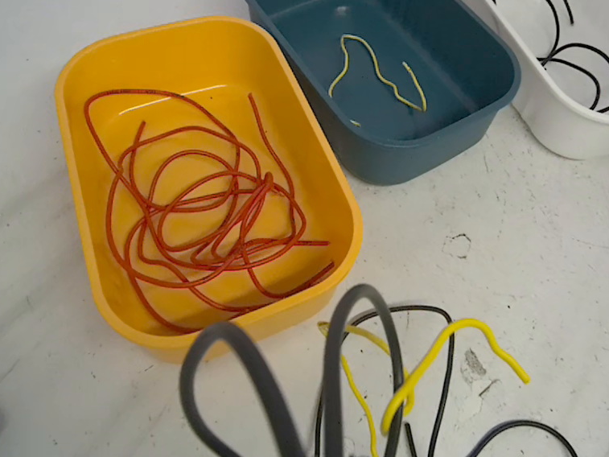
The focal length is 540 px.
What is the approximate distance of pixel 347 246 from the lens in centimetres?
34.5

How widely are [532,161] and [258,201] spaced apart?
0.24 meters

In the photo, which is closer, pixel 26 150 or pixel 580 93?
pixel 26 150

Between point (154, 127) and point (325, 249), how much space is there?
0.18m

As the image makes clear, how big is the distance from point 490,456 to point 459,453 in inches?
0.75

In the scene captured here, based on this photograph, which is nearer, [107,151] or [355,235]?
[355,235]

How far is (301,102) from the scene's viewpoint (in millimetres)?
388

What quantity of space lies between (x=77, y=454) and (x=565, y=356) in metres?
0.32

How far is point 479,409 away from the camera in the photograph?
35.1cm

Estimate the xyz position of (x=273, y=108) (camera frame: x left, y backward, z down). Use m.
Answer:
(0.024, -0.445, -0.094)

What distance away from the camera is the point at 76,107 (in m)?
0.41

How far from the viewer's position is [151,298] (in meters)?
0.38

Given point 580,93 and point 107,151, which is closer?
point 107,151

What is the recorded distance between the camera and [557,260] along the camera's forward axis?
1.332ft

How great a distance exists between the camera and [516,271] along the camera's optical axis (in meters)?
0.40

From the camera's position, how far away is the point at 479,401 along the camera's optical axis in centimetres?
35.4

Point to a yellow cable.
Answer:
(421, 368)

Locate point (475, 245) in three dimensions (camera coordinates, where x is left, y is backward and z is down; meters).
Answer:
(-0.132, -0.410, 0.012)
